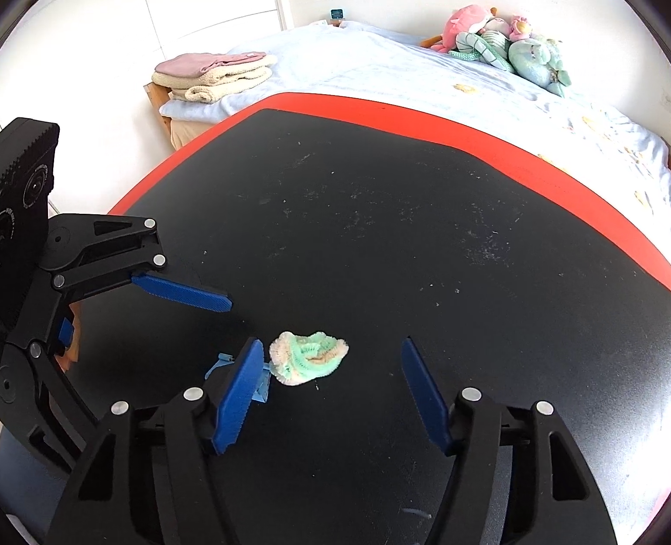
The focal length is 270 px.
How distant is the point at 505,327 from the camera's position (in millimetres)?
129

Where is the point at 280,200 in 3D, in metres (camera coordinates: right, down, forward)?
(-0.043, -0.057, 0.204)

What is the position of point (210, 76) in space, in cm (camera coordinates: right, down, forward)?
(-29.8, -47.6, 47.0)

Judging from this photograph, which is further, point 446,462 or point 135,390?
point 135,390

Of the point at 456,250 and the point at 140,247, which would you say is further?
the point at 456,250

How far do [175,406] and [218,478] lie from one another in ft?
0.24

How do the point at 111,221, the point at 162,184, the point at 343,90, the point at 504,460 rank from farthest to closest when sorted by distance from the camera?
the point at 343,90 > the point at 162,184 > the point at 111,221 > the point at 504,460

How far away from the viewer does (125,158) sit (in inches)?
37.06

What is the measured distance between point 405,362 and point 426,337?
0.100 ft

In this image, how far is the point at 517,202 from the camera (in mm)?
181

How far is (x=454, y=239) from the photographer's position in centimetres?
16.6

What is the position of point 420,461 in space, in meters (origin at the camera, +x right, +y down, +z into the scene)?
(0.041, 0.088, 0.099)

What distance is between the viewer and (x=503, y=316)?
133mm

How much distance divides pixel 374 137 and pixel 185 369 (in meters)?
0.26

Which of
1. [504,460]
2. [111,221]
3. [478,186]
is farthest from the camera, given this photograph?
[478,186]

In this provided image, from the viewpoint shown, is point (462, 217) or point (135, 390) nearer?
point (135, 390)

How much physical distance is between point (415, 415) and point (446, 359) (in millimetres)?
33

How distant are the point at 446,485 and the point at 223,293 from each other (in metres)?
0.15

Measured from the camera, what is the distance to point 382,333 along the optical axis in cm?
13.8

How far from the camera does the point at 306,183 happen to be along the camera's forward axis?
8.39 inches

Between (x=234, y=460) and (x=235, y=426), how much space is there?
0.05m

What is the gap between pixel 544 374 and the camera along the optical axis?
110 millimetres

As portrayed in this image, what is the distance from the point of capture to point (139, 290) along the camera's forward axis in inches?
6.73
